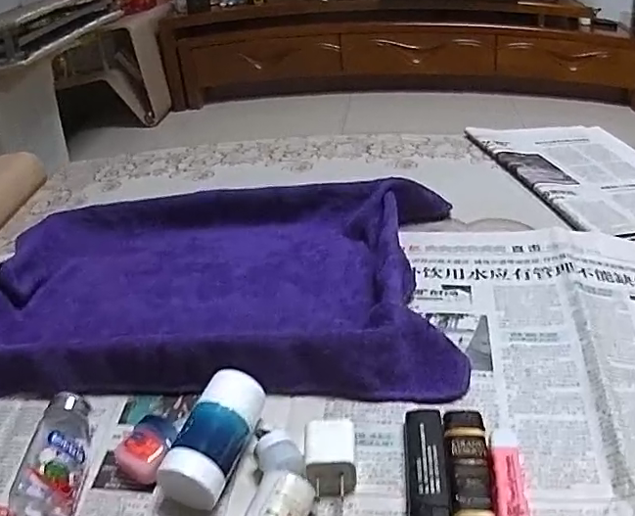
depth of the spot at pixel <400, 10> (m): 2.11
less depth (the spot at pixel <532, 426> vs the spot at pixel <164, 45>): spot at pixel <532, 426>
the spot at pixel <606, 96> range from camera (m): 2.10
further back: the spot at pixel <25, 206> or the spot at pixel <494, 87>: spot at pixel <494, 87>
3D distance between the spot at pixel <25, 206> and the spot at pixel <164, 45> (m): 1.69
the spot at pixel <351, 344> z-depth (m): 0.35
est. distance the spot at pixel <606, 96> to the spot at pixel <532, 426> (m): 2.16
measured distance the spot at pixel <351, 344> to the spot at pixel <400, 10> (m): 2.03
